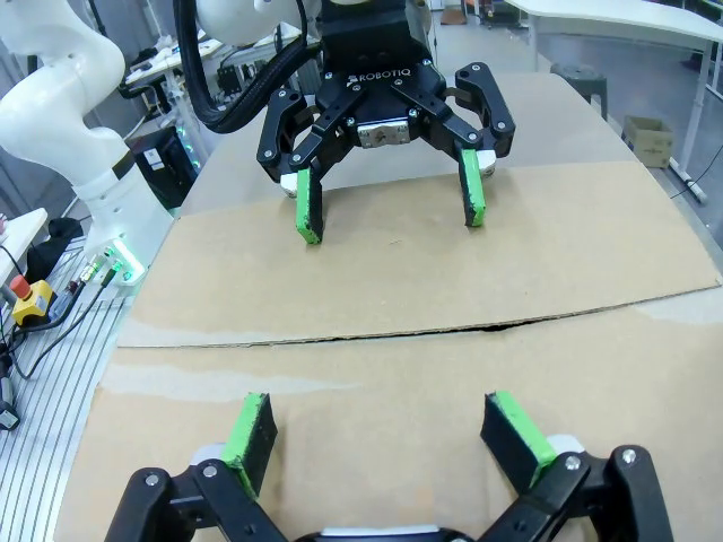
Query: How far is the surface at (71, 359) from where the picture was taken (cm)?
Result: Estimated at 54.7 centimeters.
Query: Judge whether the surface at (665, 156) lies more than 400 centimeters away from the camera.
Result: no
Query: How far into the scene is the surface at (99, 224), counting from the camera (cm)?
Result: Its depth is about 56.9 centimeters.
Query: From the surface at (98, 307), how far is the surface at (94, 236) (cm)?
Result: approx 12.6 centimeters
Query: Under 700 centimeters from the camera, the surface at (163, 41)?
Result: yes
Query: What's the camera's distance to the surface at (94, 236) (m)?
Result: Somewhere near 0.588 meters.
